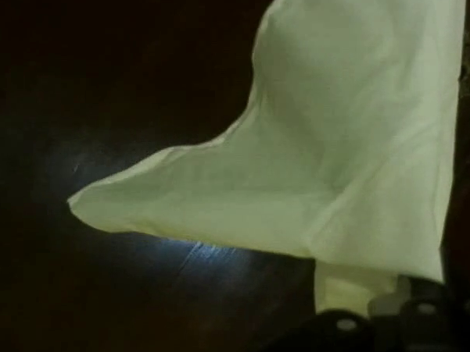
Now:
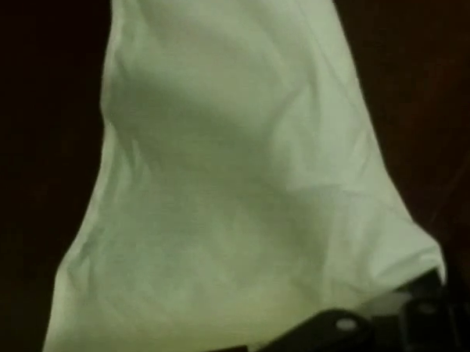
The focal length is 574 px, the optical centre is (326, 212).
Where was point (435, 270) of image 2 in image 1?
on the gripper
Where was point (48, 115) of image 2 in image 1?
out of view
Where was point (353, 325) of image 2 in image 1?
on the gripper
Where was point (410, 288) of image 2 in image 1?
on the gripper
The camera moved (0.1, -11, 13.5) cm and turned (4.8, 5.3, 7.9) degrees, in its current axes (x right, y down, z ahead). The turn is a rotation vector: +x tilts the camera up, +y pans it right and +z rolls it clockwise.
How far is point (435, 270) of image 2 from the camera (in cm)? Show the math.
In image 1: it moves with the camera, so can't triangulate
Depth ~ 14.8 cm
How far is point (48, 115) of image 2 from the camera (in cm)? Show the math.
In image 1: out of view, so can't triangulate
Depth ~ 21.7 cm
